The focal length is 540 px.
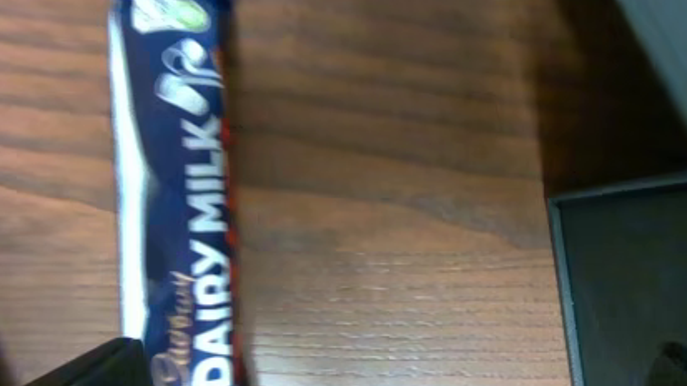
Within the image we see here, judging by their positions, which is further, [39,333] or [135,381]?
[39,333]

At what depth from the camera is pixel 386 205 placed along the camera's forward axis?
174mm

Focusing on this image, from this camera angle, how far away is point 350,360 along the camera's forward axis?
17.1 centimetres

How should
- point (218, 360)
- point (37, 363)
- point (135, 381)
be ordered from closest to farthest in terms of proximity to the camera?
point (135, 381) < point (218, 360) < point (37, 363)

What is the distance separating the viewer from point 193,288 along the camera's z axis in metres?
0.145

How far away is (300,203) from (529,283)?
3.11 inches

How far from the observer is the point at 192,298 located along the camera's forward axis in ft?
0.475

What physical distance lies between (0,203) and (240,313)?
3.10 inches

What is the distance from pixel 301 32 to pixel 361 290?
0.085 m

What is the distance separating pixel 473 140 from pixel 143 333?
11.3 centimetres

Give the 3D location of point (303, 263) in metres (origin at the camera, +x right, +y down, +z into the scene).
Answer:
(-0.012, 0.022, 0.172)

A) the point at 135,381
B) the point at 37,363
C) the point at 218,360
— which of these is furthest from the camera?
the point at 37,363

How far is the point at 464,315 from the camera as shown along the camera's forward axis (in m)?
0.172

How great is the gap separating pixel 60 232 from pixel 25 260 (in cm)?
1.3

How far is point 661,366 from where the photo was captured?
0.283 ft

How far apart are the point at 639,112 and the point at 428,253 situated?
0.291 ft

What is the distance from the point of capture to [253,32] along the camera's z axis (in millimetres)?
176

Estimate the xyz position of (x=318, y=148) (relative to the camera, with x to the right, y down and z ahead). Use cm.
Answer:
(-0.7, -1.4, 17.4)

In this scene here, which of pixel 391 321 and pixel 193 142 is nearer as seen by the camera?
pixel 193 142

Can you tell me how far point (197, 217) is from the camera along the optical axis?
0.146 metres

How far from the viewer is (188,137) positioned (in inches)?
5.79

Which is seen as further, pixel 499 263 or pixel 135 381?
pixel 499 263

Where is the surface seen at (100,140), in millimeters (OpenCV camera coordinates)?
(-74, -16, 173)
